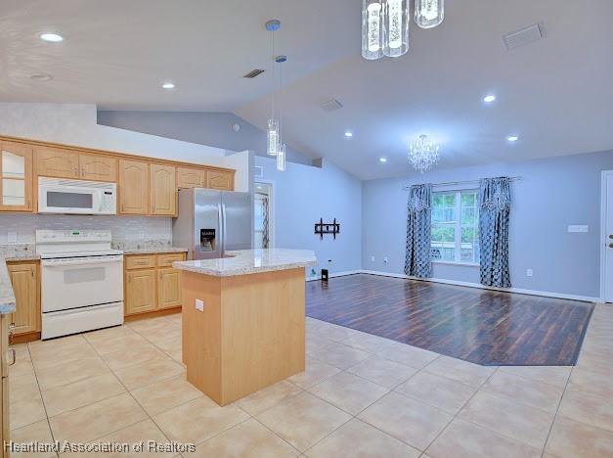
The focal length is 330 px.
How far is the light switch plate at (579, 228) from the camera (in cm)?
545.3
